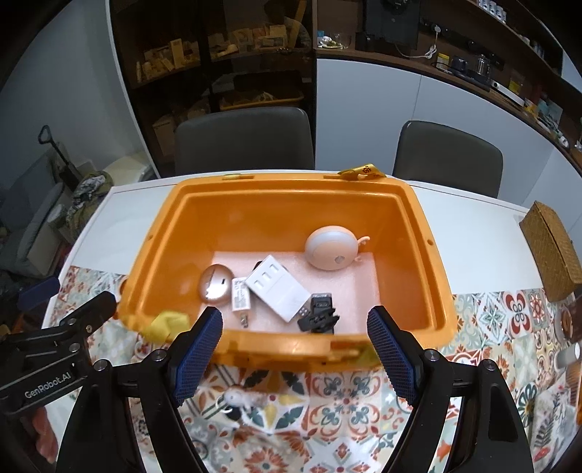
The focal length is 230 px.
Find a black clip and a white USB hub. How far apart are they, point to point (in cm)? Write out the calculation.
Black clip: pixel (320, 313), depth ≈ 25.6 cm
White USB hub: pixel (278, 293), depth ≈ 27.3 cm
Gap across the image ≈ 5.4 cm
Depth gap = 27.3 - 25.6 = 1.7 cm
Distance = √(gap across the image² + depth gap²) = √(5.4² + 1.7²) = 5.7 cm
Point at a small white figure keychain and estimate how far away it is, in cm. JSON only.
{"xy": [240, 398], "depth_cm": 21.5}
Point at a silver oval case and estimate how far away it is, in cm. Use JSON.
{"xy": [216, 284], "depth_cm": 28.5}
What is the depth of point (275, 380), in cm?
24.9
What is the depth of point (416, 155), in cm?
43.9
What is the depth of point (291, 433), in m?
0.206
